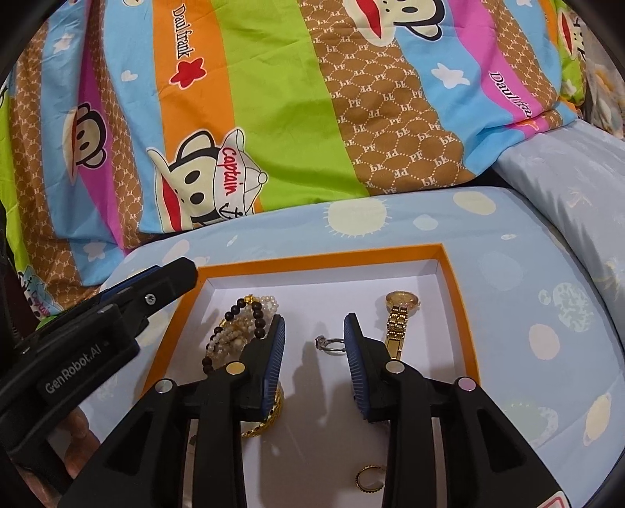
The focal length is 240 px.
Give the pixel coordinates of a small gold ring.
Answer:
[369,477]

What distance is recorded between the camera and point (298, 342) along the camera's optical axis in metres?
0.16

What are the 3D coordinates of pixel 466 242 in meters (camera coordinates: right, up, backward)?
(0.138, 0.019, -0.186)

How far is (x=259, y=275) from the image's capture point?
20.0cm

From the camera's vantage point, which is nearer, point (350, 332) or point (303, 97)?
point (350, 332)

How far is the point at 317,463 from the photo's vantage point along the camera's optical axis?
10.2 centimetres

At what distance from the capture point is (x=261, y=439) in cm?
11.8

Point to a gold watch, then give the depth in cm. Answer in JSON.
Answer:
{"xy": [400, 319], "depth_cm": 14.6}

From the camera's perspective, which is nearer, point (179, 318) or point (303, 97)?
point (179, 318)

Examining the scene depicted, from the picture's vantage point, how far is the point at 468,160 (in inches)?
9.35

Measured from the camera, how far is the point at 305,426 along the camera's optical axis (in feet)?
0.40

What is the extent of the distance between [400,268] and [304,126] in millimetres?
247

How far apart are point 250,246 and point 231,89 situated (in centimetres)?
26.9

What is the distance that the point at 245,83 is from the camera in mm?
292

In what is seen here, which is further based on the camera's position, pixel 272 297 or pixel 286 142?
pixel 286 142

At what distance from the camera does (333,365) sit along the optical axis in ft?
0.48

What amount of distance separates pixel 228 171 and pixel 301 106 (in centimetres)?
14.7

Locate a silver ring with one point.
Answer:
(331, 344)

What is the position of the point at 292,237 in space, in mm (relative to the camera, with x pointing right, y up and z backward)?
(-22, 27, -248)

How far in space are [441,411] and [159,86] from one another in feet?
1.73
